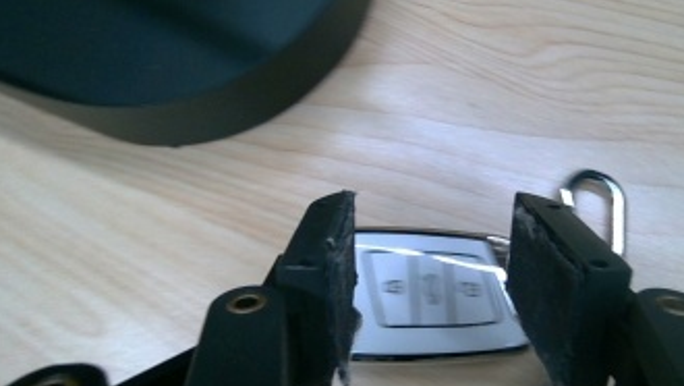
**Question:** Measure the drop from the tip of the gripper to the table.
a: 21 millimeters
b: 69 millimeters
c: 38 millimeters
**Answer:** c

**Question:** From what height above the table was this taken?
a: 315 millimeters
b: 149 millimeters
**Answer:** b

